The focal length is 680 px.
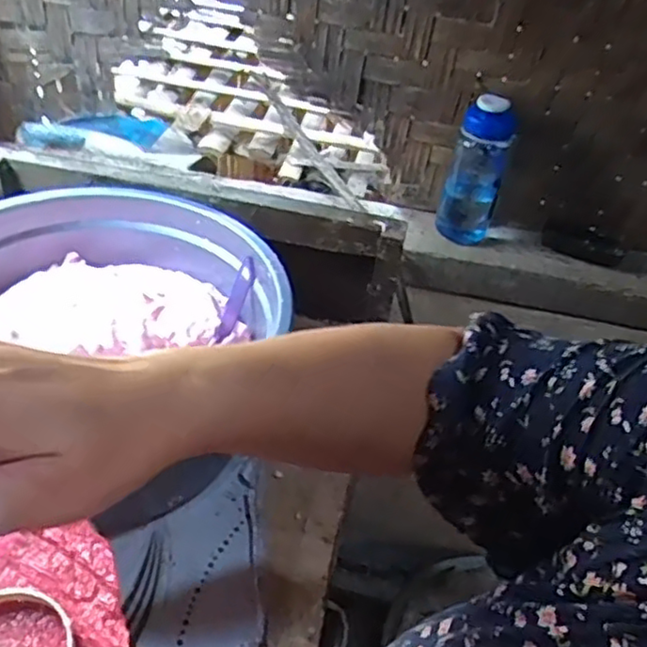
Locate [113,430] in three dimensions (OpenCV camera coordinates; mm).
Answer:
(-71, 36, 228)

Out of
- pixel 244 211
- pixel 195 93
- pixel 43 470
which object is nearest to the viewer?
pixel 43 470

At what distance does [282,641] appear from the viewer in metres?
0.620

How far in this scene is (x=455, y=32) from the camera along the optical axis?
825 mm

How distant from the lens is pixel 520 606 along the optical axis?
0.291m

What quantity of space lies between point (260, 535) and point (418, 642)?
35.9cm

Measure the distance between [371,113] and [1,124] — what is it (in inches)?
22.51

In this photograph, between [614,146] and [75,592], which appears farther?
[614,146]

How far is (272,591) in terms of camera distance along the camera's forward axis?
0.647 meters

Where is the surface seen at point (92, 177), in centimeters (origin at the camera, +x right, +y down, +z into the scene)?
(-29.0, -18.3, 84.8)

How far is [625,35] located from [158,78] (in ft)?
2.516

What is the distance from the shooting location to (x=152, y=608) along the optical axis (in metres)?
0.638

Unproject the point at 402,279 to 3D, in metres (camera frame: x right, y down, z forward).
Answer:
(0.110, -0.060, 0.935)

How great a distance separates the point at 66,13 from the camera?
92.7 centimetres

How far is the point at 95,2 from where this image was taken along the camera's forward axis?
90.8 cm

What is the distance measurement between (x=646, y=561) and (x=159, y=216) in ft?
2.327

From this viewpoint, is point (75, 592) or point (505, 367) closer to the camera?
point (505, 367)

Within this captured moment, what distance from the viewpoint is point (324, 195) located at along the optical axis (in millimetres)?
999

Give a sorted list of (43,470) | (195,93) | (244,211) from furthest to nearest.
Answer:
(195,93) → (244,211) → (43,470)

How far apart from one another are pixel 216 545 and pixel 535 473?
1.477ft

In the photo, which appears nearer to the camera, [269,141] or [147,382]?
[147,382]

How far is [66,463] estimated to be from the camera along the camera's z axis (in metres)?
0.213

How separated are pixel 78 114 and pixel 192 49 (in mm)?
375
